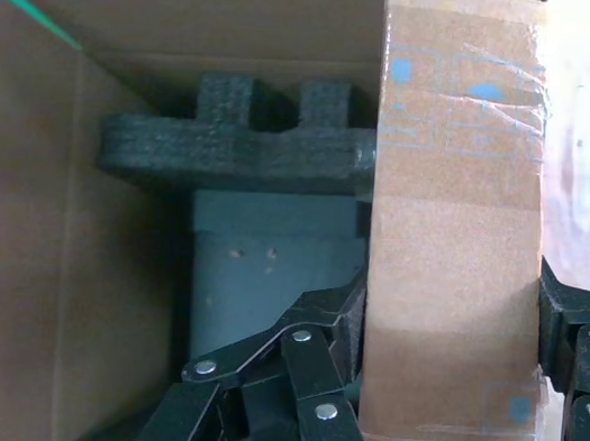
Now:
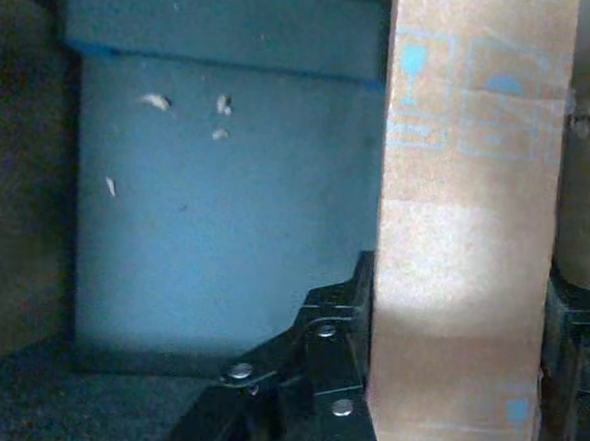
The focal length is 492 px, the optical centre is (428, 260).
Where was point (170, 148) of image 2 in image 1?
[242, 280]
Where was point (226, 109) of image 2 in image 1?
[273, 255]
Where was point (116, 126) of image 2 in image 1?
[213, 270]
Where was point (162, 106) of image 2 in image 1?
[237, 256]
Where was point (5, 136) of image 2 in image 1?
[153, 280]
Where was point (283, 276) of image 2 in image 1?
hidden
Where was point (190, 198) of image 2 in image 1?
[254, 307]
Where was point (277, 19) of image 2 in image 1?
[299, 209]
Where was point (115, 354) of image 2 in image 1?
hidden
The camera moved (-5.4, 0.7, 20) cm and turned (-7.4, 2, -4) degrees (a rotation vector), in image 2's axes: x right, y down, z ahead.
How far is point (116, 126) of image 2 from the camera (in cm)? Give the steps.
In image 1: (213, 270)
Lens distortion: small
With the camera's turn undone = (213, 270) rotated by (7.4, -2, 4) degrees = (193, 190)
Disparity in x = 193 - 116 = 77 px
Pixels from centre = 193 - 428 = -235 px
Depth = (focal length * move right - pixels from centre * move ahead) / disparity = (492 * (-5.4) - (-235) * 20) / 77 = (-2656.8 - (-4700)) / 77 = 2043.2 / 77 = 26.5 cm
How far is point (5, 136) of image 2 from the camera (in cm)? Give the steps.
In image 1: (153, 280)
Lens distortion: small
With the camera's turn undone = (153, 280) rotated by (7.4, -2, 4) degrees = (130, 196)
Disparity in x = 130 - 5 = 125 px
Pixels from centre = 130 - 428 = -298 px
Depth = (focal length * move right - pixels from centre * move ahead) / disparity = (492 * (-5.4) - (-298) * 20) / 125 = (-2656.8 - (-5960)) / 125 = 3303.2 / 125 = 26.4 cm
